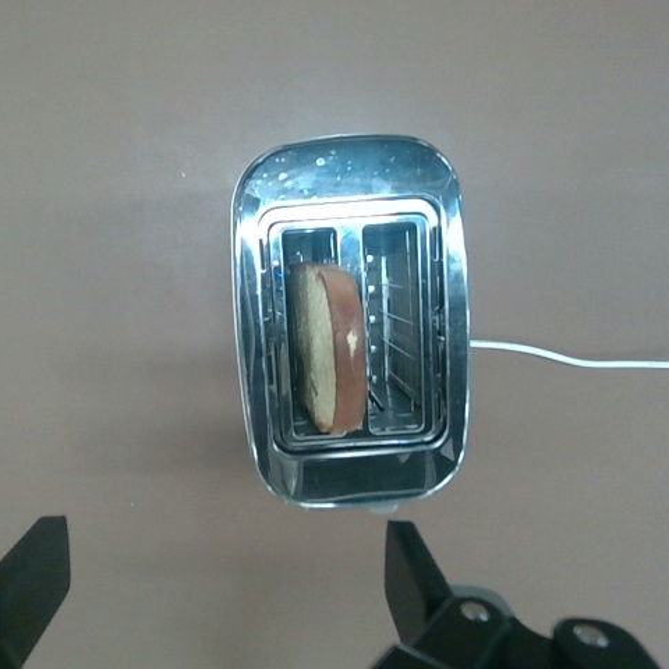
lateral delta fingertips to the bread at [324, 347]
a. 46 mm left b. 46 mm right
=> b
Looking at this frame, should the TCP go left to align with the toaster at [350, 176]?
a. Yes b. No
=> b
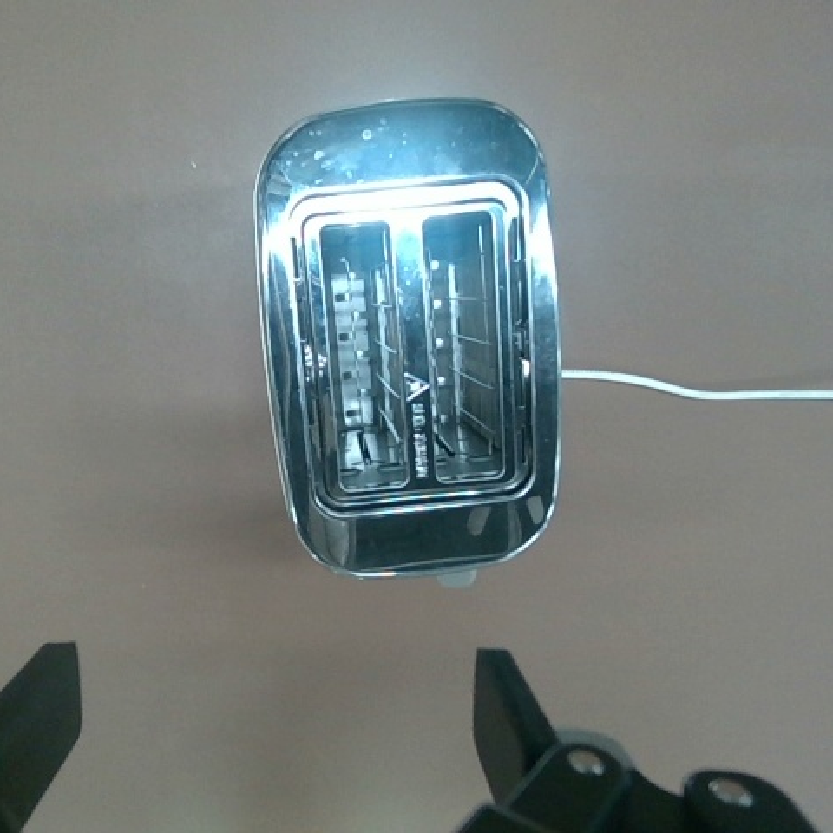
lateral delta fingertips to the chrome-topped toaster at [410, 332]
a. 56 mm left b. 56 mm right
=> b
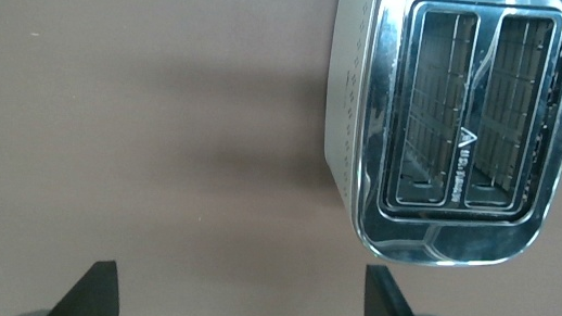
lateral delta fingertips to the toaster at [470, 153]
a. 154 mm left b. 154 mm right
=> b
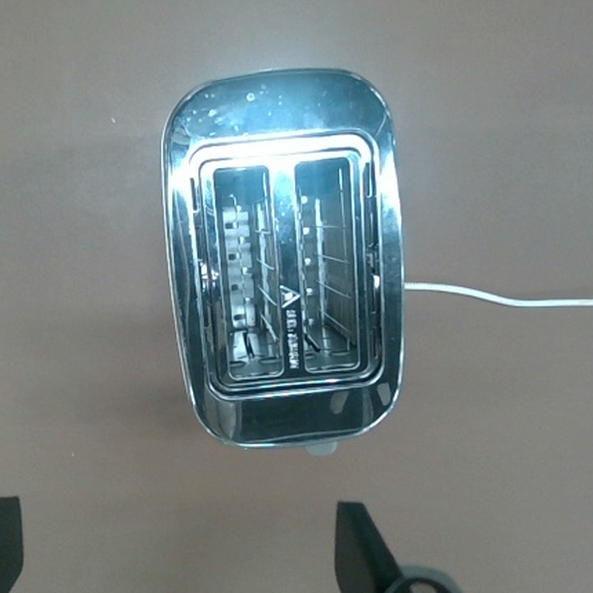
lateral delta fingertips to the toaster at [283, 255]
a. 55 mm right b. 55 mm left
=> a
